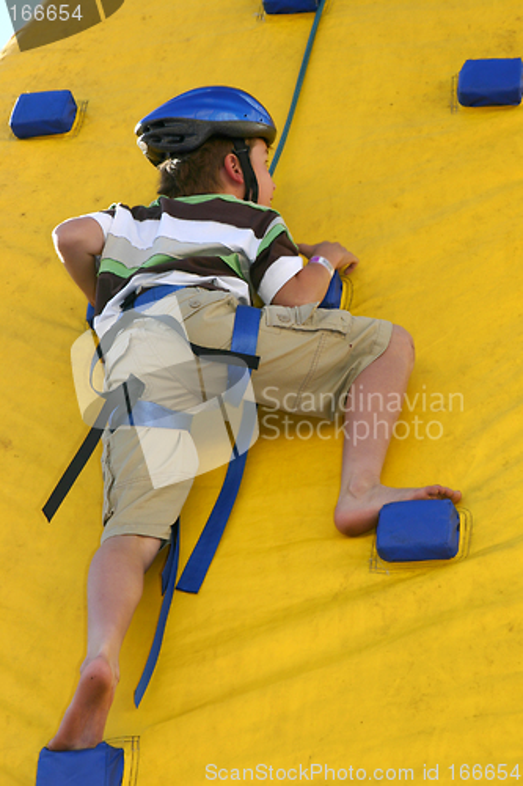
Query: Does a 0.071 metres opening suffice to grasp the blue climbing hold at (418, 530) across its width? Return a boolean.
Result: False
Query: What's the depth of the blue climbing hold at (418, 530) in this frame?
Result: 1.9 metres
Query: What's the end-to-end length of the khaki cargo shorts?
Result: 0.5 metres
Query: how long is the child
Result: 1.1 metres
